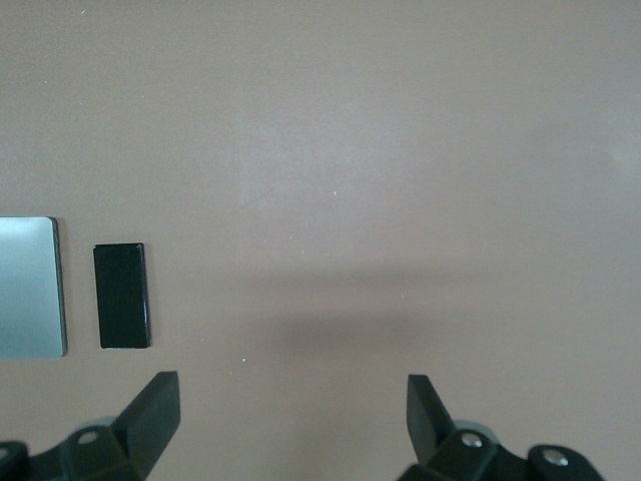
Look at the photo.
I want to know how far the spot at [361, 348] is from the camera. [cm] Return JSON.
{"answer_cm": 58.2}
How far off is the spot at [306, 256] from the spot at [361, 348] (cm)? Return JSON.
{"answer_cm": 16.1}
Work out how far the spot at [312, 150] is from the spot at [72, 336]. [cm] Return JSON.
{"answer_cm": 45.6}
Estimate the distance between the camera and the spot at [418, 29]. [cm] Return JSON.
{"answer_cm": 53.9}
Tell me the distance from the viewpoint to the spot at [234, 217]. [cm] Return JSON.
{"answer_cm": 56.4}
From the camera, how far is the spot at [306, 256] (cm)? Return JSON.
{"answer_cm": 57.0}
Under 38 cm from the camera, the spot at [115, 141]? Return JSON.
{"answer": false}
